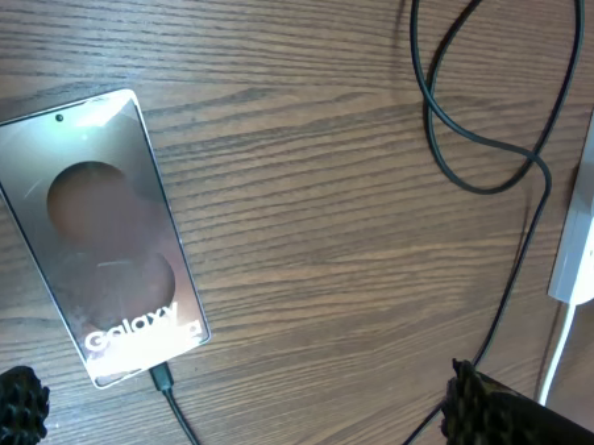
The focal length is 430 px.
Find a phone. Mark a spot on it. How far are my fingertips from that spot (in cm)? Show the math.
Where the fingertips would meet: pixel (244, 389), depth ~ 9.5 cm
Phone: pixel (70, 153), depth ~ 21.6 cm
Ahead = object depth - fingertip depth = 21.6 - 9.5 = 12.1 cm
Right of the fingertips ~ -8.9 cm
Down from the fingertips ~ -7.6 cm
Straight-line distance = sqrt(ahead**2 + right**2 + down**2) = sqrt(12.1**2 + (-8.9)**2 + (-7.6)**2) = 16.8 cm
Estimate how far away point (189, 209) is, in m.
0.26
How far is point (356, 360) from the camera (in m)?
0.37
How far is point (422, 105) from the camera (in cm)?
31.6
